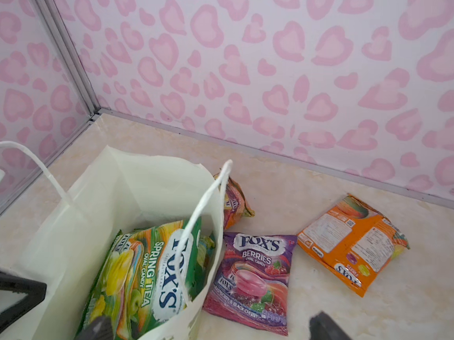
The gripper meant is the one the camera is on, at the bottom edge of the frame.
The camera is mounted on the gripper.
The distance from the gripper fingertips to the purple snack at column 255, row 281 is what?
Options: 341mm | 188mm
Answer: 341mm
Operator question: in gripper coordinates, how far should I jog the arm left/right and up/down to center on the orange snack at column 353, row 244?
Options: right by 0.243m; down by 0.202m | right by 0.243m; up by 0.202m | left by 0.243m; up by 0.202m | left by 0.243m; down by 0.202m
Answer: right by 0.243m; down by 0.202m
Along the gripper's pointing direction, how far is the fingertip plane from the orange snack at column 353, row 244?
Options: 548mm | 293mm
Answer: 293mm
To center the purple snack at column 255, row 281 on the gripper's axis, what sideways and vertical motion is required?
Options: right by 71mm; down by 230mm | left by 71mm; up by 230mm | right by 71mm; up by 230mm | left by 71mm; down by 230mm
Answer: right by 71mm; down by 230mm
